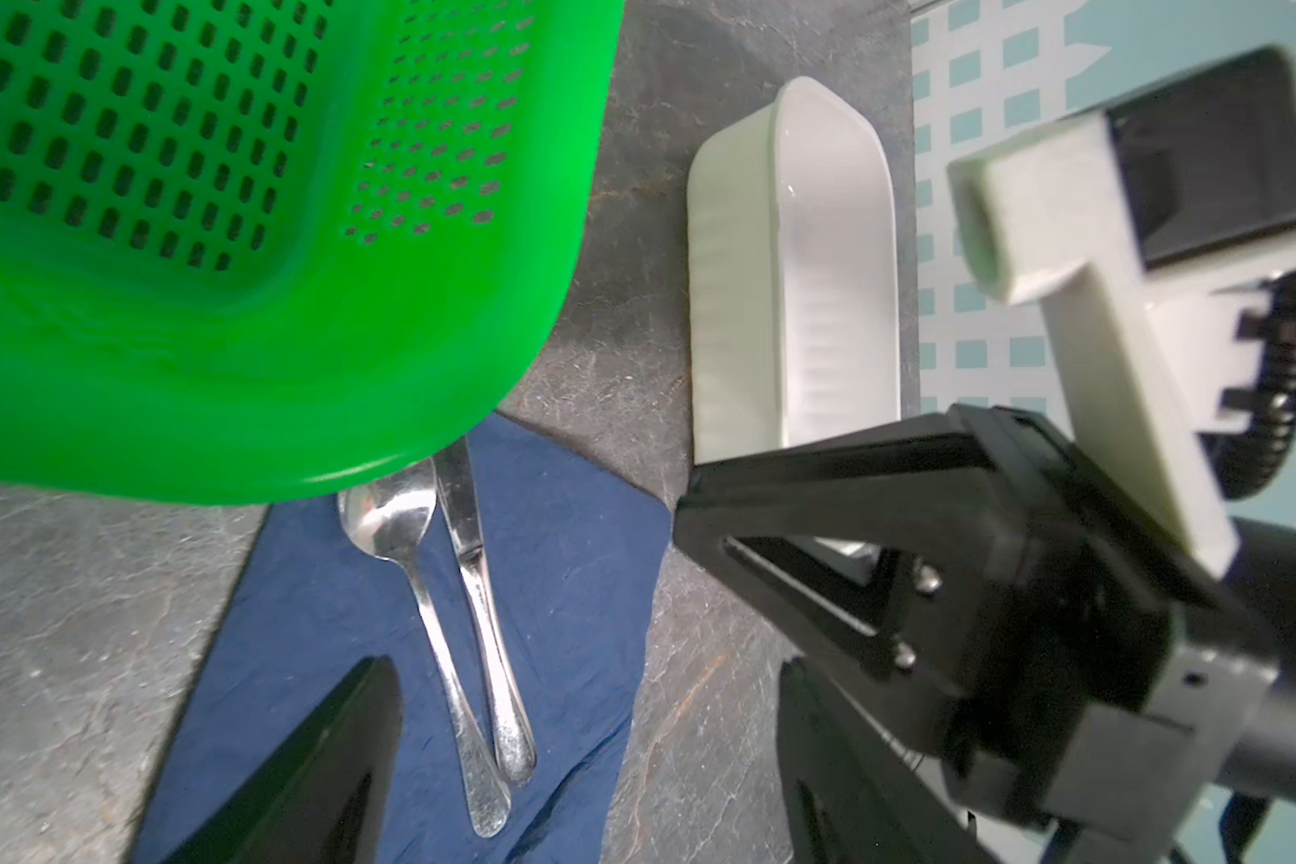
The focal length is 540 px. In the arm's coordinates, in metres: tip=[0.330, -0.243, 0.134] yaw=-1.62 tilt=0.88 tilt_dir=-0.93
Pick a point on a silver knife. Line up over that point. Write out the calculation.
Silver knife: at (471, 560)
Spot straight below the gripper: (333, 556)
Offset right in the image ≈ 0.053 m
Offset up in the image ≈ -0.011 m
Image right, in the arm's axes = (cos(yaw), sin(yaw)) = (cos(-1.62), sin(-1.62)) = (-0.049, -0.999)
Image up, in the arm's axes = (-sin(yaw), cos(yaw)) = (0.999, -0.049)
Move = offset right * image right + offset up * image up = 0.053 * (-0.049, -0.999) + (-0.011) * (0.999, -0.049) = (-0.014, -0.052) m
Target = tip + move = (0.330, -0.243) + (-0.014, -0.052) = (0.316, -0.295) m
Length of the move = sqrt((-0.014)^2 + (-0.052)^2) = 0.054 m
Already lined up (within 0.02 m)? 0.054 >= 0.02, so no
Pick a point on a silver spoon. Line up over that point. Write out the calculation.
Silver spoon: at (390, 511)
Spot straight below the gripper: (333, 556)
Offset right in the image ≈ 0.019 m
Offset up in the image ≈ 0.011 m
Image right, in the arm's axes = (cos(yaw), sin(yaw)) = (cos(-1.62), sin(-1.62)) = (-0.049, -0.999)
Image up, in the arm's axes = (-sin(yaw), cos(yaw)) = (0.999, -0.049)
Move = offset right * image right + offset up * image up = 0.019 * (-0.049, -0.999) + 0.011 * (0.999, -0.049) = (0.010, -0.020) m
Target = tip + move = (0.330, -0.243) + (0.010, -0.020) = (0.340, -0.263) m
Length of the move = sqrt(0.010^2 + (-0.020)^2) = 0.022 m
Already lined up (within 0.02 m)? 0.022 >= 0.02, so no
